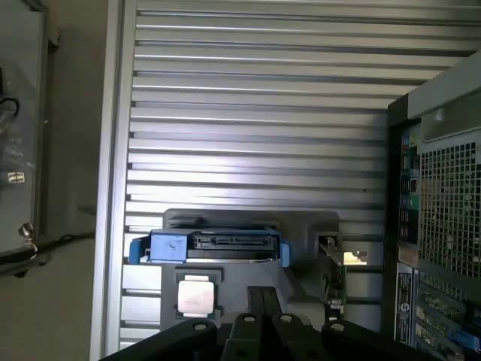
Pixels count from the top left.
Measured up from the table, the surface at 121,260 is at 0 millimeters.
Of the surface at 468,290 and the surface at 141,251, the surface at 468,290 is lower.
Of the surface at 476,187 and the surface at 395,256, the surface at 395,256 is lower.
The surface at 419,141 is 57 millimeters above the table.
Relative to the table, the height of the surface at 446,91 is 117 millimeters.
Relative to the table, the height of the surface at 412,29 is 0 millimeters.
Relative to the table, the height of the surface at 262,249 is 156 millimeters.
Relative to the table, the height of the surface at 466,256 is 129 millimeters.
